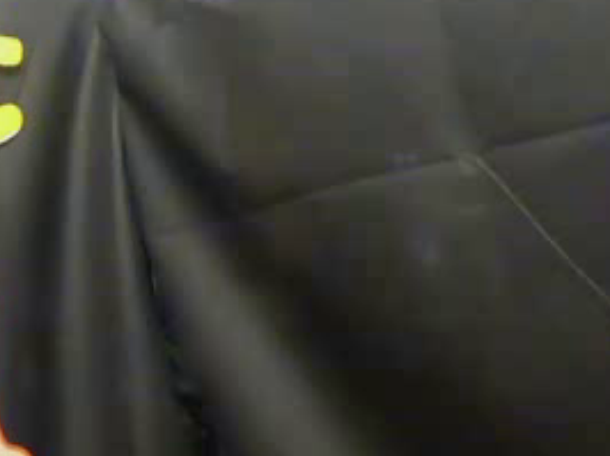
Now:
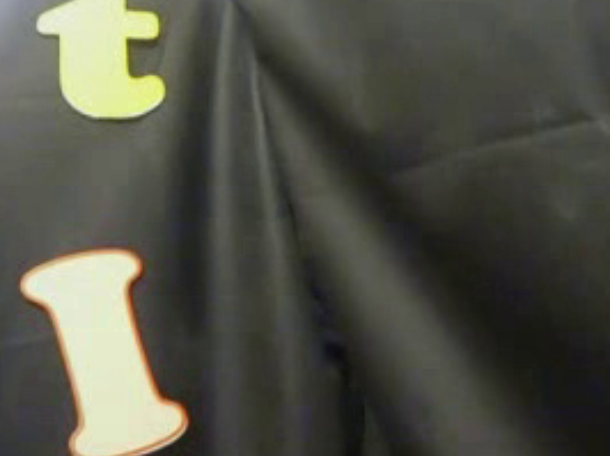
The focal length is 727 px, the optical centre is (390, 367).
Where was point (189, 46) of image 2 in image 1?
[52, 75]
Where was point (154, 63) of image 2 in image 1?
[15, 91]
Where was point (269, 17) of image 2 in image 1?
[134, 47]
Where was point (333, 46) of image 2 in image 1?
[197, 80]
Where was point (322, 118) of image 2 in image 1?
[181, 153]
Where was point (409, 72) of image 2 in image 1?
[269, 106]
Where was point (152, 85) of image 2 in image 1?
[10, 114]
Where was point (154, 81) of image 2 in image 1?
[13, 110]
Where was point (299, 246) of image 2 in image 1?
[152, 286]
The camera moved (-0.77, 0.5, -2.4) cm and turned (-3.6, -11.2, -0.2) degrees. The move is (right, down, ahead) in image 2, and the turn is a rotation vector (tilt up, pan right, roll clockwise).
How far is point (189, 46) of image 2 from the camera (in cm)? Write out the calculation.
Match in image 1: (52, 75)
Lens distortion: too large to triangulate
Estimated depth ≈ 106.0 cm
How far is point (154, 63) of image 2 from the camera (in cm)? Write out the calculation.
Match in image 1: (15, 91)
Lens distortion: too large to triangulate
Estimated depth ≈ 102.4 cm
